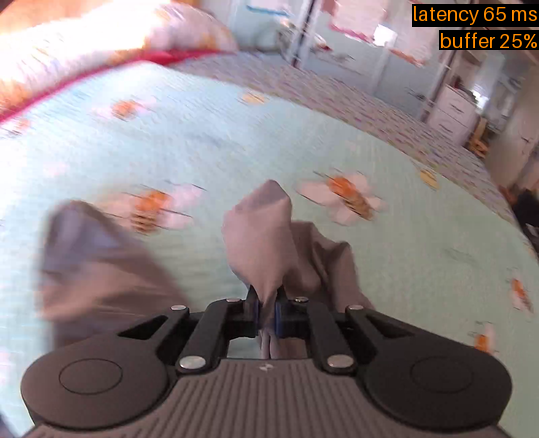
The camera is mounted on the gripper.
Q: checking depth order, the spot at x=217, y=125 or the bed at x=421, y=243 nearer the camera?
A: bed at x=421, y=243
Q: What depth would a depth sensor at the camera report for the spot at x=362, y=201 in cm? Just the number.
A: 42.2
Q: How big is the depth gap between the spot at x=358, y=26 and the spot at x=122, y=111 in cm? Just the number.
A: 94.8
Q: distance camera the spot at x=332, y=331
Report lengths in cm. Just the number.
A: 7.4
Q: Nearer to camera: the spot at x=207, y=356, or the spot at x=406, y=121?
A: spot at x=207, y=356
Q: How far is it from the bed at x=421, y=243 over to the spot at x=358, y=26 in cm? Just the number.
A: 202.4
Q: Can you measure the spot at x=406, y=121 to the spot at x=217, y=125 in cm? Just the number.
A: 94.4
